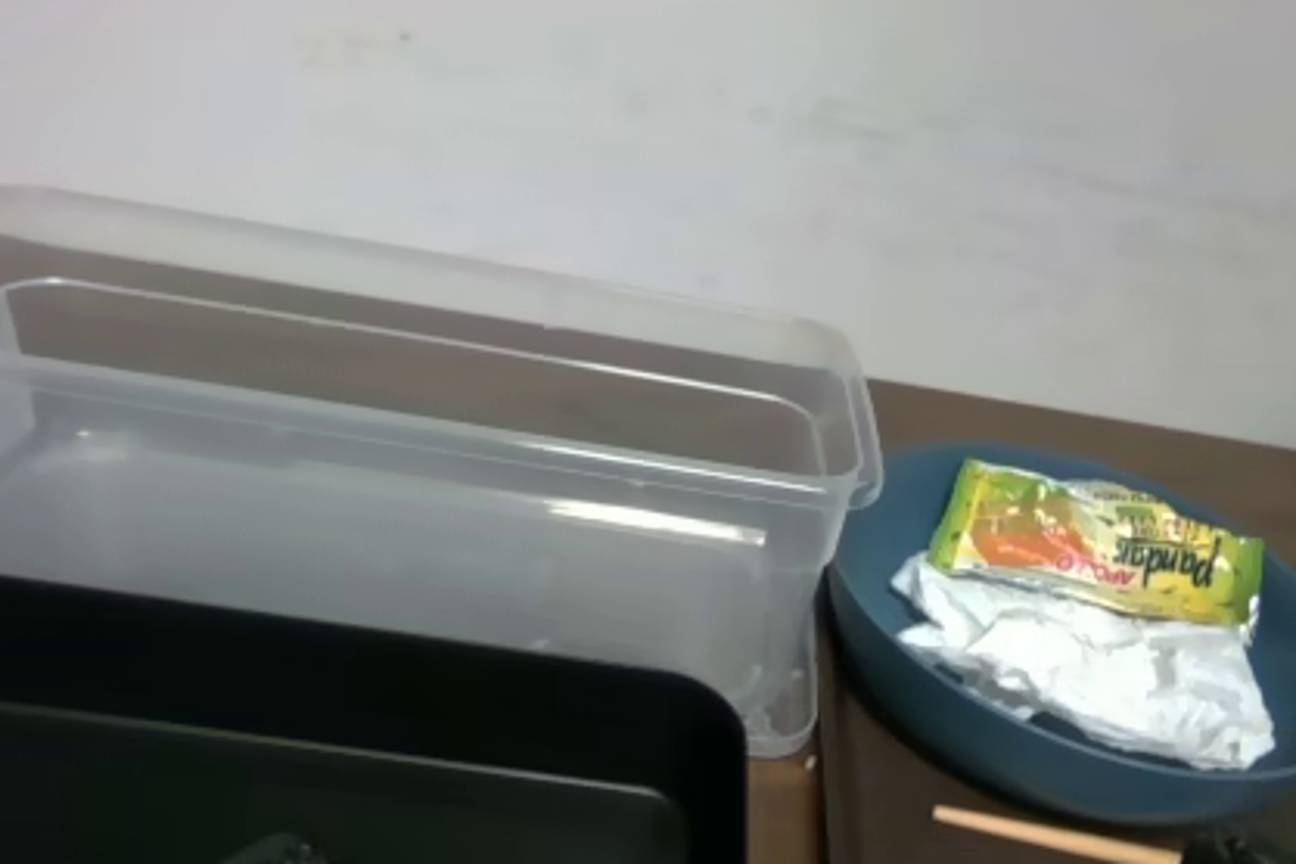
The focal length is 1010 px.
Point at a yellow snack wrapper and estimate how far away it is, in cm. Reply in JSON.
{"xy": [1076, 539], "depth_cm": 43.9}
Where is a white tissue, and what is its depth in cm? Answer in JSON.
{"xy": [1148, 679], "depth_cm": 37.3}
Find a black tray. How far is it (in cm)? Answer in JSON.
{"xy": [35, 744], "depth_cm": 28.9}
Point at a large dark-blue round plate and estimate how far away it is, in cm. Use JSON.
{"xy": [1030, 759], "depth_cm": 31.3}
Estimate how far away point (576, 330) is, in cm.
40.0
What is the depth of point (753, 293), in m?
0.611
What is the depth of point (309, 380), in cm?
41.7
